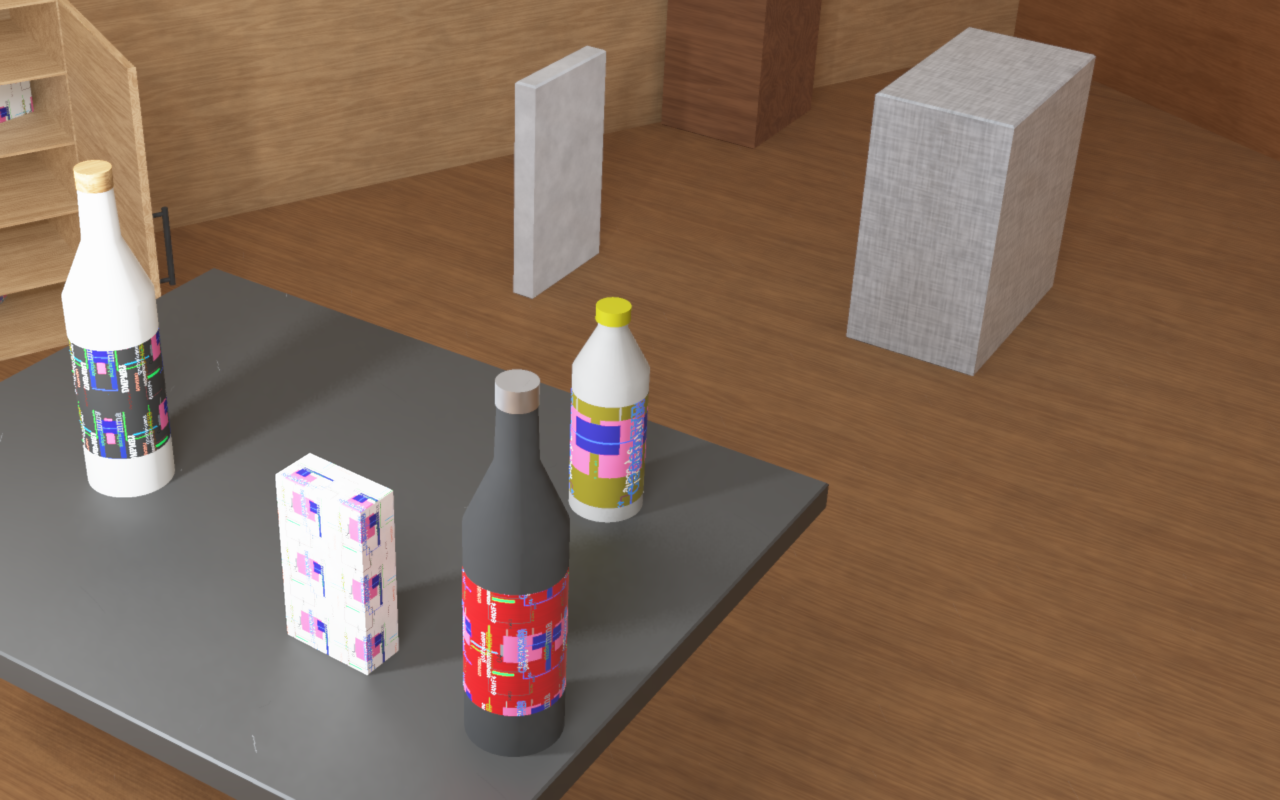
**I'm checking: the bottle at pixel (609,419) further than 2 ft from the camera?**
Yes

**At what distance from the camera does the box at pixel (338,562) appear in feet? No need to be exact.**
4 ft

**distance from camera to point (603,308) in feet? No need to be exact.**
5 ft

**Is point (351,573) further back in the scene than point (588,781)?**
No

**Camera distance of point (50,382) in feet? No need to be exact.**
6 ft

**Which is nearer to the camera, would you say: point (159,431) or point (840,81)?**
Point (159,431)

